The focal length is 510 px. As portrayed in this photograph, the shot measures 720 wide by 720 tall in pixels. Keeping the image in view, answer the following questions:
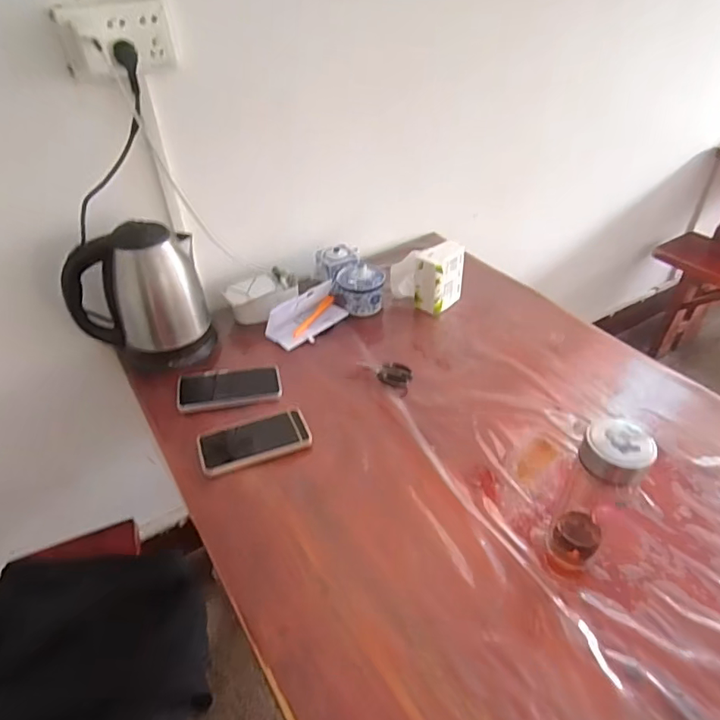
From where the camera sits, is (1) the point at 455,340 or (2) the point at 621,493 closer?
(2) the point at 621,493

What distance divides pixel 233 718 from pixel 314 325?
33.99 inches

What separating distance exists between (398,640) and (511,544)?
0.187 meters

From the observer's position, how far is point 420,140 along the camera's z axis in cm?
120.5

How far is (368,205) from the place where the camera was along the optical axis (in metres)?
1.230

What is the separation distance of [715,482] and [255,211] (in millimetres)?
974

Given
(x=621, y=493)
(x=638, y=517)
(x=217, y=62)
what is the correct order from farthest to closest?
1. (x=217, y=62)
2. (x=638, y=517)
3. (x=621, y=493)

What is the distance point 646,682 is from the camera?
50.8 cm

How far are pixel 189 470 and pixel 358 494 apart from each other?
0.234m

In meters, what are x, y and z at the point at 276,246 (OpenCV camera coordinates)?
(-0.192, -0.260, 1.168)

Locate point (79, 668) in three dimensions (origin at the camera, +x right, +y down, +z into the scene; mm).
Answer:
(-423, 466, 769)

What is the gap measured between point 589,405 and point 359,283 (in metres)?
0.452

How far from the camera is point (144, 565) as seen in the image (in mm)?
854

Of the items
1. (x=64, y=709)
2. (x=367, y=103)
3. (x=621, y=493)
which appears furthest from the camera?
(x=367, y=103)

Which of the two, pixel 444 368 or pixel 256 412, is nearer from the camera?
pixel 256 412

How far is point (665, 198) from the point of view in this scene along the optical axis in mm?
1656

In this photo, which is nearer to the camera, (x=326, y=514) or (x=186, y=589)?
(x=326, y=514)

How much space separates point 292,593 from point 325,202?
0.874 m

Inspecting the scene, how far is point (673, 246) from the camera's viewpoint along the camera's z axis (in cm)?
186.0

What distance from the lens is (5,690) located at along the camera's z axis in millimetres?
741

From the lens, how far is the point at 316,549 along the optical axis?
0.617 meters

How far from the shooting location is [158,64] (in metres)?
0.747

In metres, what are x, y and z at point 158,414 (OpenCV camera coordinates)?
(-0.313, 0.084, 0.791)
